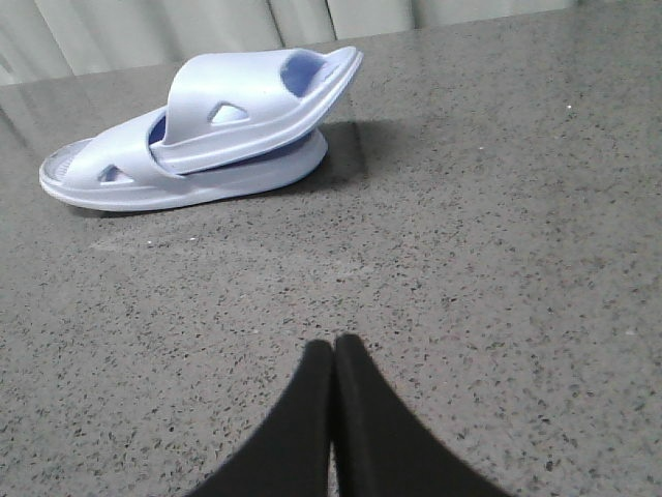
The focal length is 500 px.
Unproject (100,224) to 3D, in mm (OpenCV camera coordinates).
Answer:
(-191, -11, 416)

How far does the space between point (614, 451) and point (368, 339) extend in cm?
11.3

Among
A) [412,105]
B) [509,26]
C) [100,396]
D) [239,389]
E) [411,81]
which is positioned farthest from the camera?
[509,26]

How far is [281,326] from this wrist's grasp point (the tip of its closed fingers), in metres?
0.163

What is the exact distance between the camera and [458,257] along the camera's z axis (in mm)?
284

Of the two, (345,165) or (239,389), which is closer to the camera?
(239,389)

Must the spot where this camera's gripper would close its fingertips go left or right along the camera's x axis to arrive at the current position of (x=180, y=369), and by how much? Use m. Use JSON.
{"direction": "left", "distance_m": 0.083}

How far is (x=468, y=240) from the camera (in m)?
0.293

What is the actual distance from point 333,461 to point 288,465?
0.347 feet

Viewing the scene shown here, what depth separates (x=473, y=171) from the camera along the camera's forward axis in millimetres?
343

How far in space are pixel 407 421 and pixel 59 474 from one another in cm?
23.1

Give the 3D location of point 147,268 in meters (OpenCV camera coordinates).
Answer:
(-0.129, 0.021, 0.351)

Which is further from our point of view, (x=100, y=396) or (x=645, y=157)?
(x=645, y=157)

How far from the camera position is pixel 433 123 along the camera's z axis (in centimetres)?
40.5

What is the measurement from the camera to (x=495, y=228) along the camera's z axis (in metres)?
0.294

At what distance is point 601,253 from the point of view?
0.858 feet

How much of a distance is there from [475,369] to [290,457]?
0.175m

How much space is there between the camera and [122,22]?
27.79 inches

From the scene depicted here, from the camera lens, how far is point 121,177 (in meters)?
0.396

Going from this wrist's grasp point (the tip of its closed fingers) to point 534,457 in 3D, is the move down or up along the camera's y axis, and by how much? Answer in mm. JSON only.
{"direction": "down", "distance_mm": 51}

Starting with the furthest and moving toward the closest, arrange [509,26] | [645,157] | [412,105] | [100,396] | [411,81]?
[509,26], [411,81], [412,105], [645,157], [100,396]

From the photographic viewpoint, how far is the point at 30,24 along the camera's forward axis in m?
0.757

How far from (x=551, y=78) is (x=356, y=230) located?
22.2 centimetres

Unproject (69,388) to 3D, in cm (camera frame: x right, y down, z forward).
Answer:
(-14.6, 8.3, 28.2)

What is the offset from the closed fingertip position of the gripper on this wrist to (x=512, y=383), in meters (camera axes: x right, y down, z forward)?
(0.075, 0.031, 0.101)

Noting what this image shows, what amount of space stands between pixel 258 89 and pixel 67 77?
62.7 centimetres

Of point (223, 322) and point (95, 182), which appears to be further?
point (95, 182)
